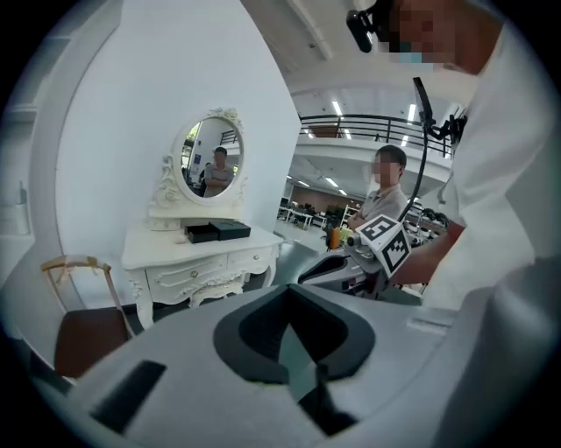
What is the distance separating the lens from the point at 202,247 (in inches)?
24.75

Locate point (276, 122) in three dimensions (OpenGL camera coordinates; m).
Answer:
(-0.079, 1.137, -1.266)

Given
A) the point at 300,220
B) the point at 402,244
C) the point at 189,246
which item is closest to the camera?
the point at 402,244

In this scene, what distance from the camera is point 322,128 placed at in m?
3.58

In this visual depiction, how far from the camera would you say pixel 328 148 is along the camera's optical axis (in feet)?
11.53

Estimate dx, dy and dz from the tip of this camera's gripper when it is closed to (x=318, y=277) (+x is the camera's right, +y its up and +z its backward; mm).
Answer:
(50, -37, -97)

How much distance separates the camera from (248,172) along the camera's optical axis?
3.943ft

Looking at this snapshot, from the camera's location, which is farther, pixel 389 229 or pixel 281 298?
pixel 389 229

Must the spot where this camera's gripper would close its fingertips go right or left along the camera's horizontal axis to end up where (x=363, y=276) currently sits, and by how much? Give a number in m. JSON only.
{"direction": "right", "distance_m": 0.117}

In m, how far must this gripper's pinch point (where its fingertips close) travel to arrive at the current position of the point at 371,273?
0.14

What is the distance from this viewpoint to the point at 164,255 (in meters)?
0.45

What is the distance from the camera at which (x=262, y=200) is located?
1.49m

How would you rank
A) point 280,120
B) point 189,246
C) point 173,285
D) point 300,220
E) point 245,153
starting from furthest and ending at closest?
point 300,220 → point 280,120 → point 245,153 → point 189,246 → point 173,285

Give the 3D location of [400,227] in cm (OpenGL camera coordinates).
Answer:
(17.5, -0.5, -16.0)

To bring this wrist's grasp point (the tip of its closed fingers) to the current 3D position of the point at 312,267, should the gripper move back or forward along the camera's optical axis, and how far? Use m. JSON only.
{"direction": "forward", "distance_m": 0.124}

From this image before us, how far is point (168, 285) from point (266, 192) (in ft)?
4.22

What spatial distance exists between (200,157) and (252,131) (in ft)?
1.81

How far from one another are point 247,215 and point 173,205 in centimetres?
73.7

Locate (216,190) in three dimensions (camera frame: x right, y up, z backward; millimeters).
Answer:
(-564, 282, -1014)

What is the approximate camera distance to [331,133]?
356.6cm

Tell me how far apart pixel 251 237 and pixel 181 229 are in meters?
0.49

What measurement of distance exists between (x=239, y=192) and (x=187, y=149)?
560 mm

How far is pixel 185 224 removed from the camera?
74.6 cm

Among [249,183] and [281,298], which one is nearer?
[281,298]

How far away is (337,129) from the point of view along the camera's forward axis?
3.43 m

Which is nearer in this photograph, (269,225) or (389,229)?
(389,229)

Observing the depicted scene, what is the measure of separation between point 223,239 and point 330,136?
4.49m
